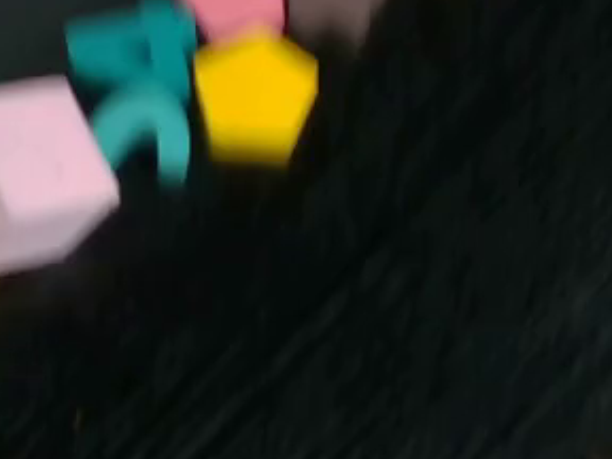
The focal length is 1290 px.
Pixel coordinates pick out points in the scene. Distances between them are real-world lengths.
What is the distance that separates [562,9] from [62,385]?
0.602 feet

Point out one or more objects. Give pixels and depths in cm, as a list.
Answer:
- small flat yellow pentagon (258, 96): 35.7 cm

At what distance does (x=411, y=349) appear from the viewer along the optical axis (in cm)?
34.9

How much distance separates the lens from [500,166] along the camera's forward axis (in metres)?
0.371

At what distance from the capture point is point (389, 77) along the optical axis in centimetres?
37.7

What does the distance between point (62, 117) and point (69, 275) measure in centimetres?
4.6

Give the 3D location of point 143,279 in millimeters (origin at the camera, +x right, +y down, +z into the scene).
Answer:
(-44, 14, 348)

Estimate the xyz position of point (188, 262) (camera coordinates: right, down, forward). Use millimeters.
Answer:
(-32, 9, 351)

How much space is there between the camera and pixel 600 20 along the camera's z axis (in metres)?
0.391

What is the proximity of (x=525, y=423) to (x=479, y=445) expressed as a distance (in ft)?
0.045

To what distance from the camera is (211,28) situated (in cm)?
36.3

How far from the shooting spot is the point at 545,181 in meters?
0.371

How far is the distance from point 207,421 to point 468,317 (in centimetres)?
7.6

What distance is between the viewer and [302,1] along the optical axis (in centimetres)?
37.8

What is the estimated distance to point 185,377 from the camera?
341 mm
